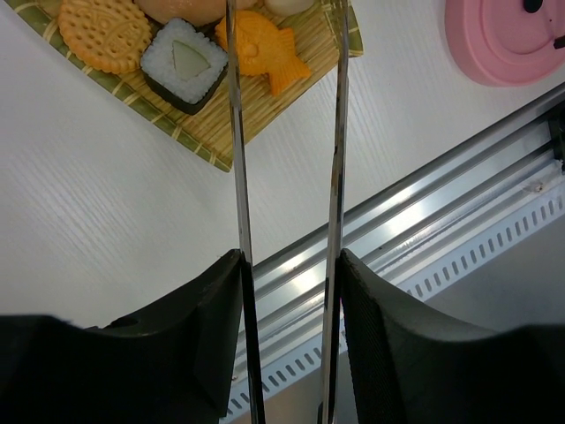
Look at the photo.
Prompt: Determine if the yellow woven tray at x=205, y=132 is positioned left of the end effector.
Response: yes

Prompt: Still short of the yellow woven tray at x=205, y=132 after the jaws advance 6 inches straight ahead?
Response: no

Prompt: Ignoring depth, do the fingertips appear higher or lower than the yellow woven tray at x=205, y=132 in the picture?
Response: lower

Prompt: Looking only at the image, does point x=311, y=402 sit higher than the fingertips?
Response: no

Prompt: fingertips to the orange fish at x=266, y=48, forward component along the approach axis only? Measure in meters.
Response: 0.131 meters

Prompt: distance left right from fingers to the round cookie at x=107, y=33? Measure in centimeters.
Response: left 10.3 centimeters

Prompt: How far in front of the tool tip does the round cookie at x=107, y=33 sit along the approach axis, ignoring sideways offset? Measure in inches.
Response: 4.6 inches

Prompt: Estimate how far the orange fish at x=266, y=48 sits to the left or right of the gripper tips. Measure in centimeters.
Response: left 1.5 centimeters

